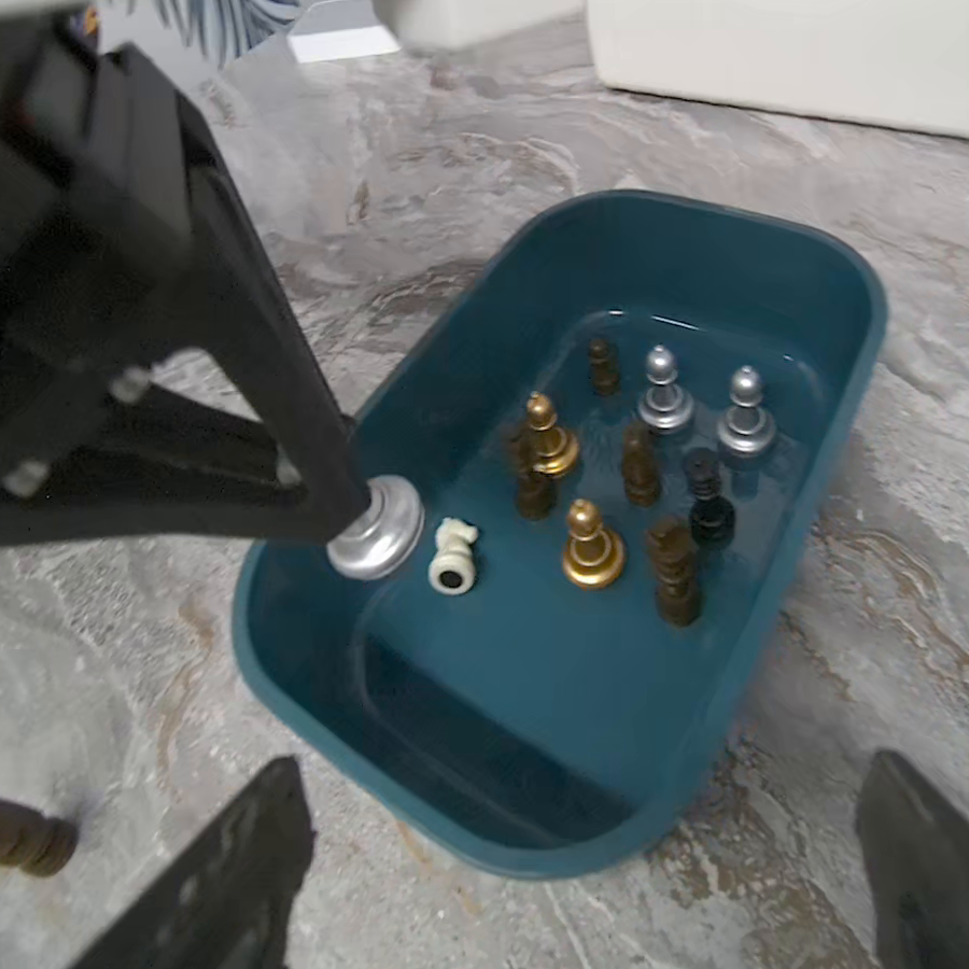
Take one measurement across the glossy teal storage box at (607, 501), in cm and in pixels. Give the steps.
Real size: about 24.5 cm
Edge pixels: (376, 796), (819, 233)
Size in pixels = sqrt((819 - 376)^2 + (796 - 233)^2) = 716 px
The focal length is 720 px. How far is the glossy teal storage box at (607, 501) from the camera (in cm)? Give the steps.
Depth = focal length * real size / size in pixels = 720 * 24.5 / 716 = 24.6 cm
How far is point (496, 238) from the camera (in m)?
0.444
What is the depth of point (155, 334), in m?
0.109
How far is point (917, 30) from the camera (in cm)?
39.3
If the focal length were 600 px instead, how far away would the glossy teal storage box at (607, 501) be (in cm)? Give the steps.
Depth = focal length * real size / size in pixels = 600 * 24.5 / 716 = 20.5 cm
